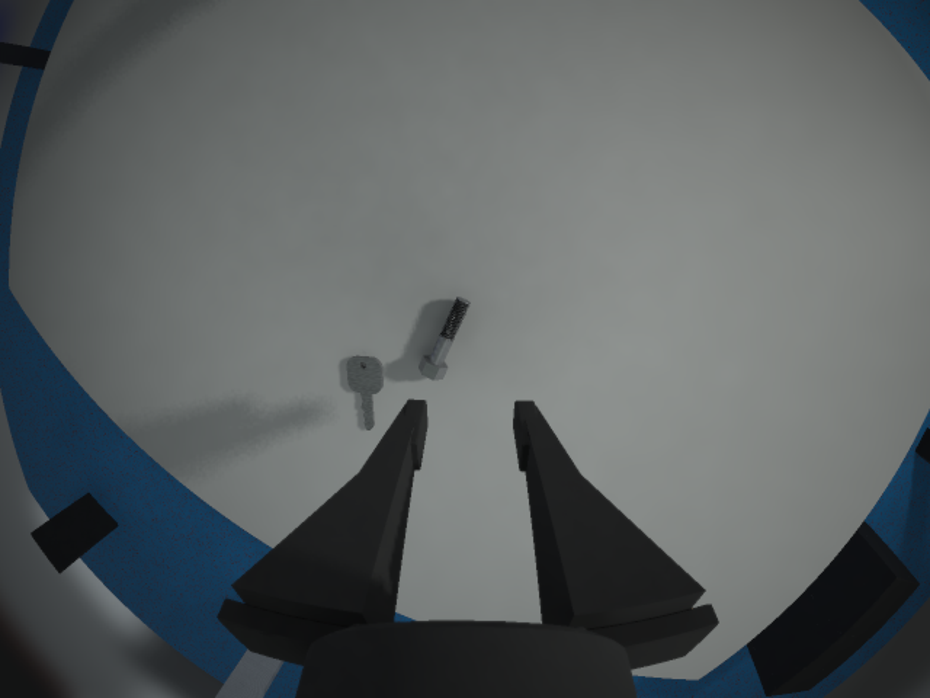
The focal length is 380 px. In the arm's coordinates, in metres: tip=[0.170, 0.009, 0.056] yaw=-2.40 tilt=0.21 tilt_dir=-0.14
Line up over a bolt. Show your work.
Bolt: at (449, 333)
Spot straight below the gripper: (486, 367)
Offset right in the image ≈ -0.018 m
Offset up in the image ≈ 0.019 m
Image right, in the arm's axes = (cos(yaw), sin(yaw)) = (cos(-2.40), sin(-2.40)) = (-0.737, -0.675)
Image up, in the arm's axes = (-sin(yaw), cos(yaw)) = (0.675, -0.737)
Move = offset right · image right + offset up · image up = -0.018 · (-0.737, -0.675) + 0.019 · (0.675, -0.737) = (0.026, -0.002) m
New position = tip + move = (0.170, 0.009) + (0.026, -0.002) = (0.196, 0.007) m
Distance to move = √(0.026² + (-0.002)²) = 0.026 m
Lined up before moving (within 0.02 m)? 0.026 ≥ 0.02, so no
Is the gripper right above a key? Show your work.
Key: at (365, 383)
Spot straight below the gripper: (486, 367)
Offset right in the image ≈ -0.067 m
Offset up in the image ≈ -0.011 m
Image right, in the arm's axes = (cos(yaw), sin(yaw)) = (cos(-2.40), sin(-2.40)) = (-0.737, -0.675)
Image up, in the arm's axes = (-sin(yaw), cos(yaw)) = (0.675, -0.737)
Move = offset right · image right + offset up · image up = -0.067 · (-0.737, -0.675) + (-0.011) · (0.675, -0.737) = (0.042, 0.053) m
New position = tip + move = (0.170, 0.009) + (0.042, 0.053) = (0.212, 0.062) m
Distance to move = √(0.042² + 0.053²) = 0.068 m
Lined up (within 0.02 m)? 0.068 ≥ 0.02, so no
